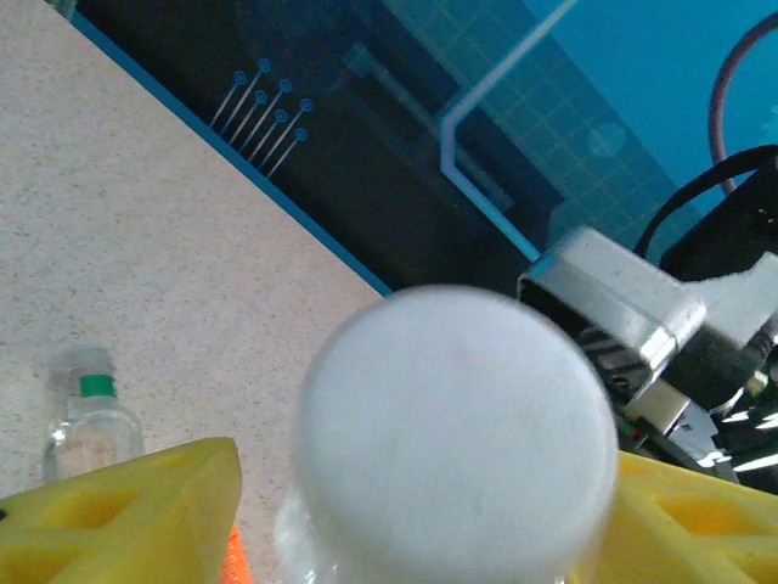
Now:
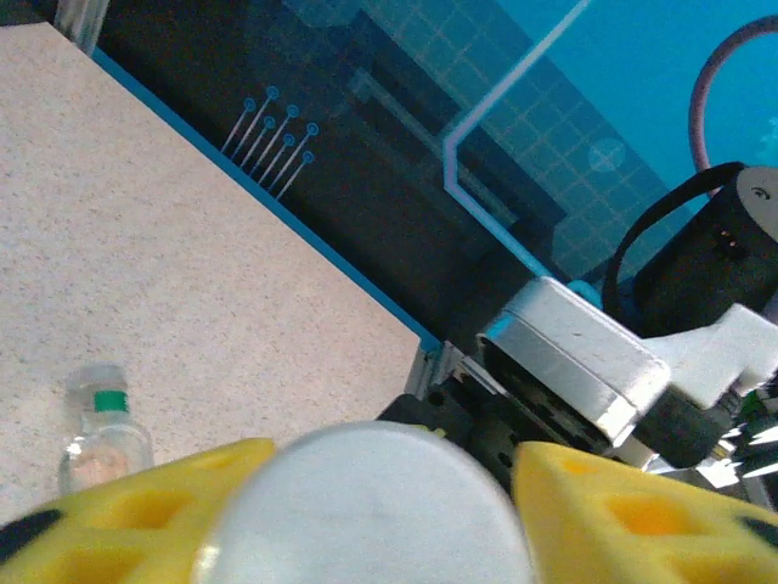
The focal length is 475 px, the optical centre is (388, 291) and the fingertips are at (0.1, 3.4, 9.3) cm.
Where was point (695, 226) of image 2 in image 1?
[732, 204]
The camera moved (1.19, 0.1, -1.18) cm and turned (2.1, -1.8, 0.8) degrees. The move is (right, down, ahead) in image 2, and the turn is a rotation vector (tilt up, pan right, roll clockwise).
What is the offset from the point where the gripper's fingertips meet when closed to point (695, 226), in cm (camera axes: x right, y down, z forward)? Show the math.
In image 1: (732, 204)
Lens distortion: small
Corrected for the turn = (732, 204) rotated by (-2.1, 1.8, -0.8) degrees = (752, 215)
Disparity in x = 752 − 695 = 57 px
Pixels from centre = 752 − 388 = 364 px
Depth = (focal length × move right − pixels from centre × move ahead) ÷ disparity = (475 × 1.19 − 364 × (-1.18)) ÷ 57 = (565.25 − (-429.52)) ÷ 57 = 994.77 ÷ 57 = 17.5 cm
Right of the camera ≈ 11.5 cm
Down from the camera ≈ -2.4 cm
From the fingertips = (right, down, depth) − fingertips = (11.5, -2.4, 17.5) − (0.1, 3.4, 9.3) = (11.4, -5.8, 8.2) cm
Would closing now pinch that exact spot? no
